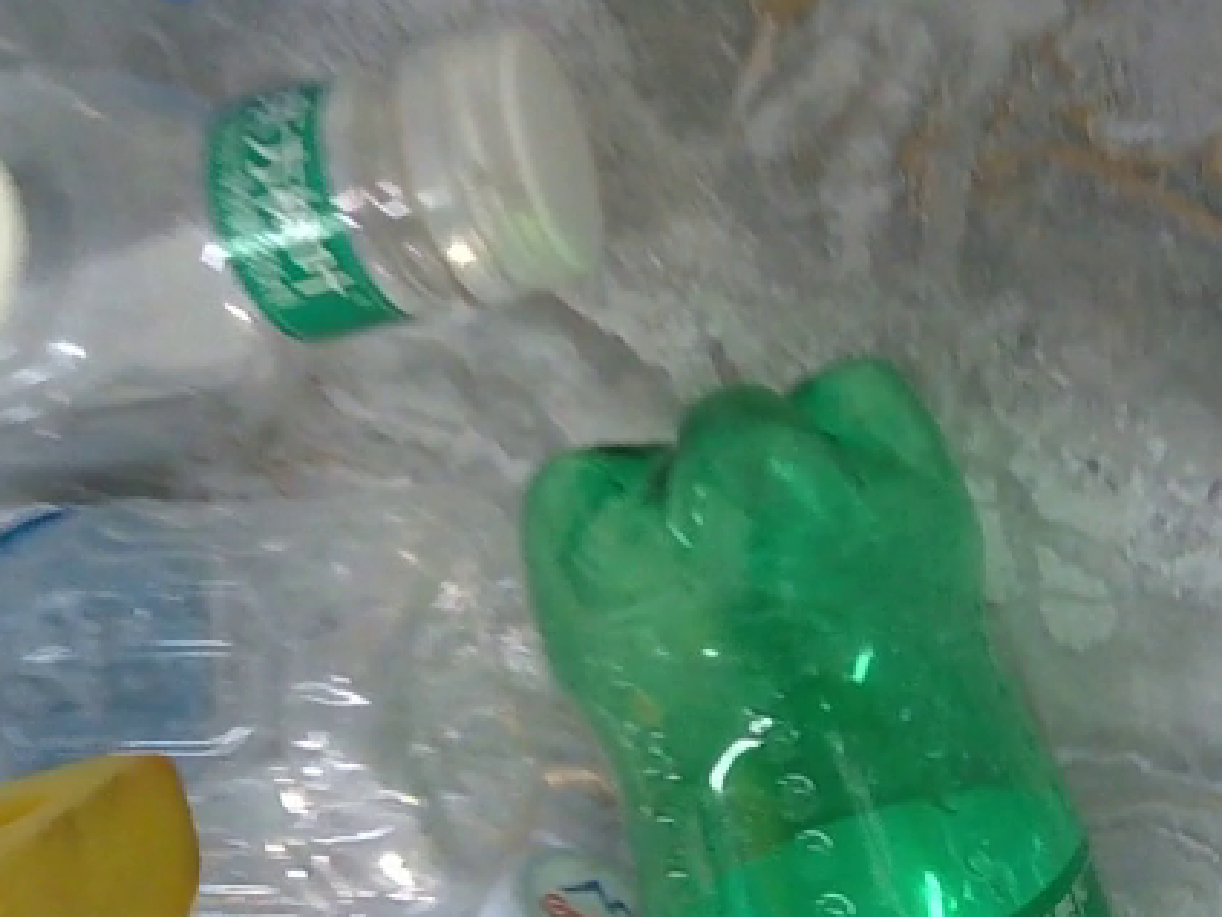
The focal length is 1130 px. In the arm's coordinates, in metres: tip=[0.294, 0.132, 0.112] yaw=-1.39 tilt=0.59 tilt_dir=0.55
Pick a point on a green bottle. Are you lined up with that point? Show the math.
Green bottle: at (822, 754)
Spot straight below the gripper: (823, 713)
Offset right in the picture: about 0.000 m
Offset up in the picture: about -0.004 m
Picture right, in the arm's axes = (cos(yaw), sin(yaw)) = (cos(-1.39), sin(-1.39)) = (0.180, -0.984)
Picture up, in the arm's axes = (-sin(yaw), cos(yaw)) = (0.984, 0.180)
Move = offset right * picture right + offset up * picture up = 0.000 * (0.180, -0.984) + (-0.004) * (0.984, 0.180) = (-0.004, -0.001) m
New position = tip + move = (0.294, 0.132) + (-0.004, -0.001) = (0.290, 0.131) m
Length of the move = sqrt((-0.004)^2 + (-0.001)^2) = 0.004 m
Lined up (within 0.02 m)? 0.004 < 0.02, so yes
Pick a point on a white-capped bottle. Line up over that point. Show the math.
White-capped bottle: at (485, 177)
Spot straight below the gripper: (823, 713)
Offset right in the picture: about -0.047 m
Offset up in the picture: about 0.071 m
Picture right, in the arm's axes = (cos(yaw), sin(yaw)) = (cos(-1.39), sin(-1.39)) = (0.180, -0.984)
Picture up, in the arm's axes = (-sin(yaw), cos(yaw)) = (0.984, 0.180)
Move = offset right * picture right + offset up * picture up = -0.047 * (0.180, -0.984) + 0.071 * (0.984, 0.180) = (0.061, 0.059) m
New position = tip + move = (0.294, 0.132) + (0.061, 0.059) = (0.355, 0.191) m
Length of the move = sqrt(0.061^2 + 0.059^2) = 0.085 m
Lined up to begin with (within 0.02 m)? 0.085 >= 0.02, so no
